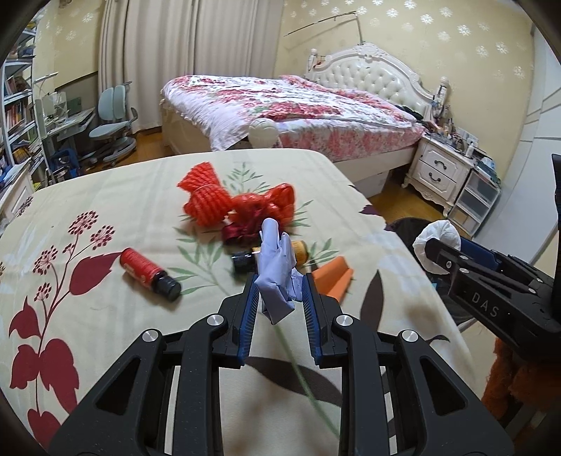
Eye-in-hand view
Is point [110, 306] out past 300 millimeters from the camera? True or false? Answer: False.
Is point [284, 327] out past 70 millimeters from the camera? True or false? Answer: True.
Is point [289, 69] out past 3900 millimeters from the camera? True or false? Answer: False.
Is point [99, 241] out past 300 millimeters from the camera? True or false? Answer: False.
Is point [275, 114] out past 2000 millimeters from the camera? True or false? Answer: False.
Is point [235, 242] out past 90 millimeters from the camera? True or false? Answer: True.
